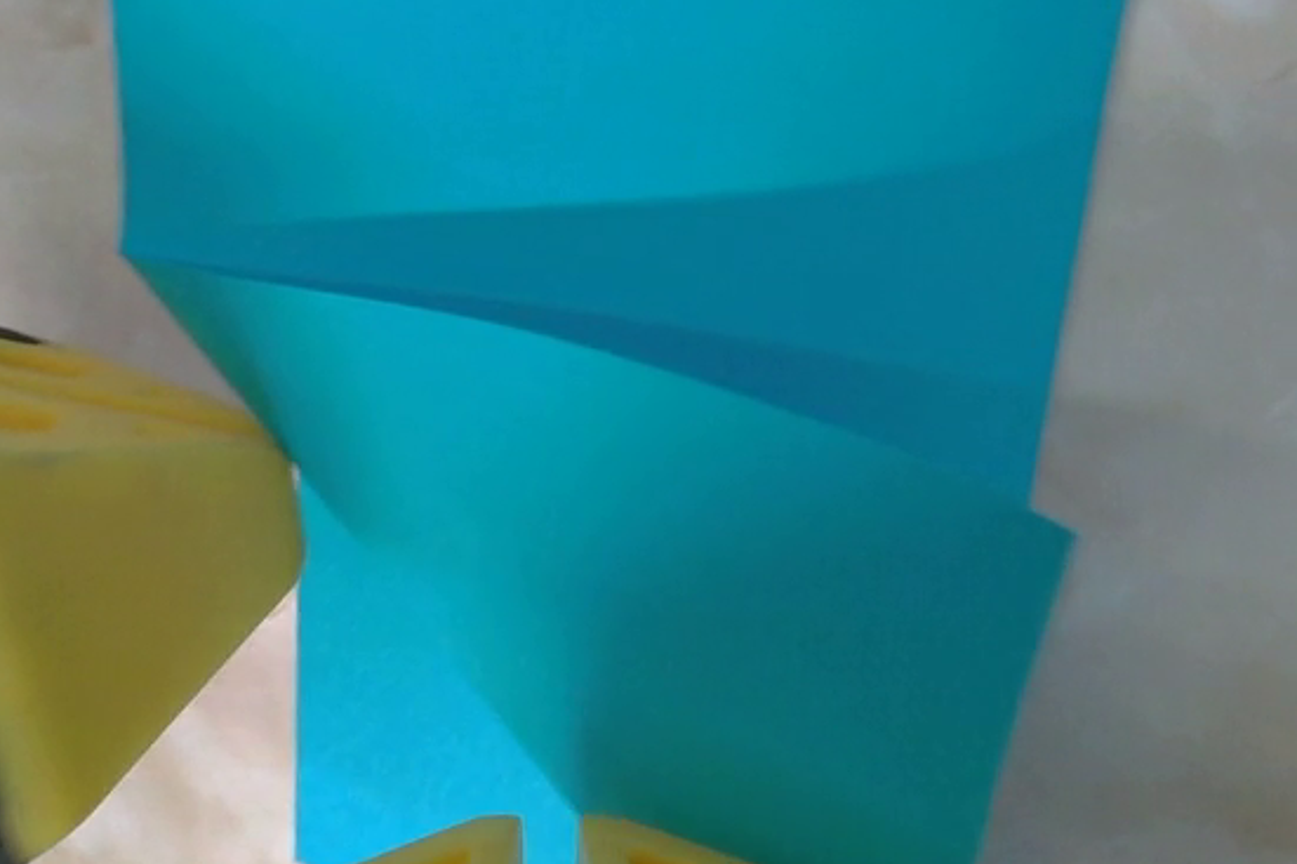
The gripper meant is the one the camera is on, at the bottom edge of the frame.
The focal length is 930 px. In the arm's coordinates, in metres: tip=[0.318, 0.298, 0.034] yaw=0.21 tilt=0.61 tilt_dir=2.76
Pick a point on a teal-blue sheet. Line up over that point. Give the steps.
Teal-blue sheet: pixel (632, 264)
Where the gripper would land: (631, 789)
Offset right in the image ≈ -0.001 m
Offset up in the image ≈ 0.061 m
Image right, in the arm's axes = (cos(yaw), sin(yaw)) = (cos(0.21), sin(0.21)) = (0.978, 0.208)
Image up, in the arm's axes = (-sin(yaw), cos(yaw)) = (-0.208, 0.978)
Move = offset right · image right + offset up · image up = -0.001 · (0.978, 0.208) + 0.061 · (-0.208, 0.978) = (-0.014, 0.059) m
Goal = tip + move = (0.318, 0.298) + (-0.014, 0.059) = (0.304, 0.357) m
Length of the move = √((-0.014)² + 0.059²) = 0.061 m
Lined up already (within 0.02 m)? 0.061 ≥ 0.02, so no
